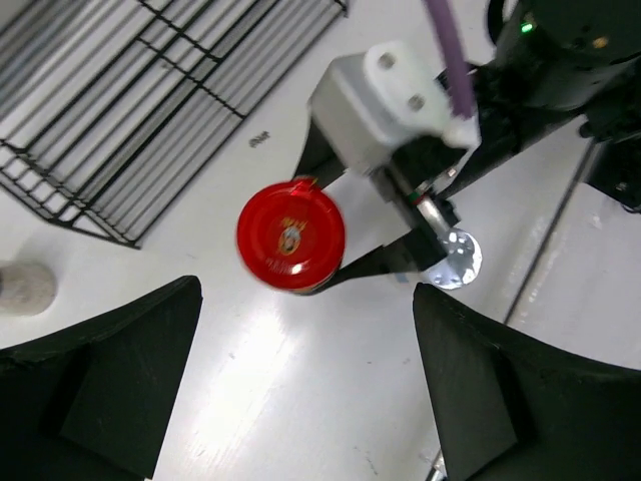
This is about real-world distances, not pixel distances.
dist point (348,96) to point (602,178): 19.9 inches.
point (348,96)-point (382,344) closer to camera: Point (348,96).
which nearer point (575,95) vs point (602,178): Point (575,95).
